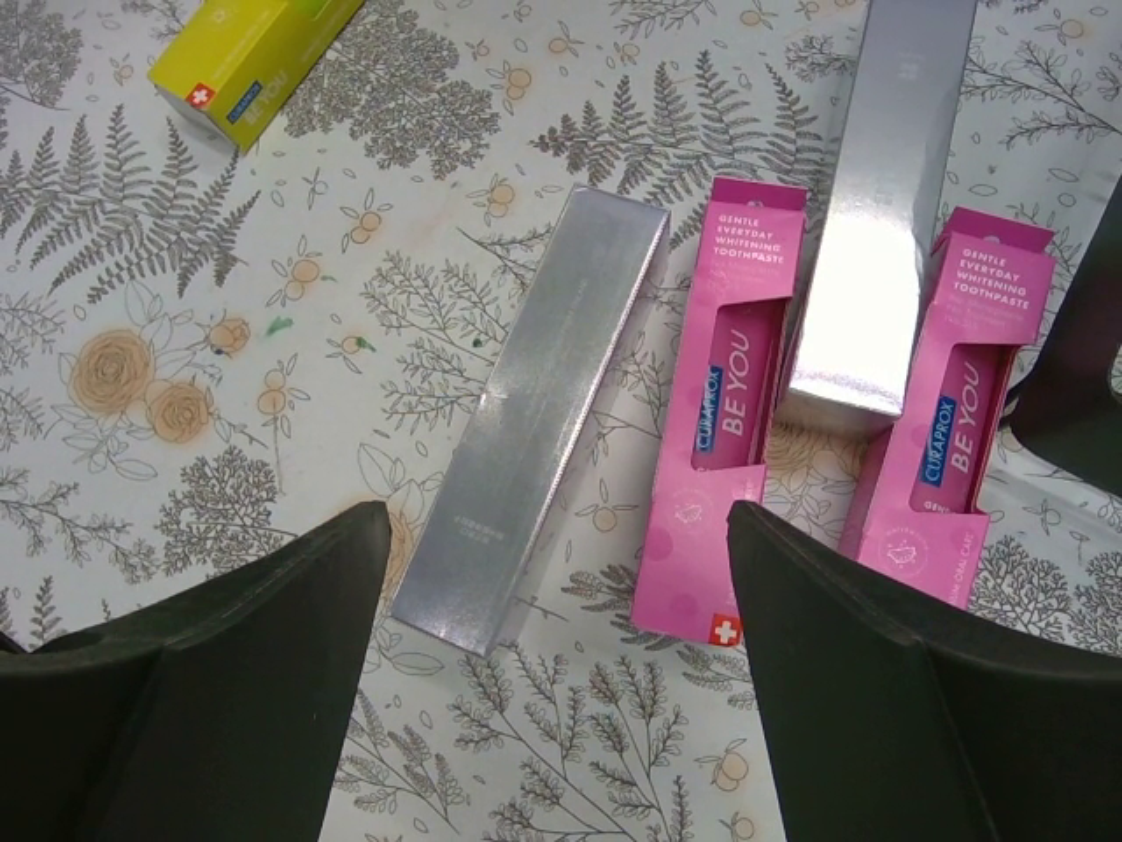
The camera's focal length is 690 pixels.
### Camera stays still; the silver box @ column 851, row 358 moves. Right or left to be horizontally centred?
left

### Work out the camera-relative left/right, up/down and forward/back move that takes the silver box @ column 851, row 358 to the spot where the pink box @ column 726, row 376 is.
1.5 inches to the left, 0.2 inches down, 0.7 inches forward

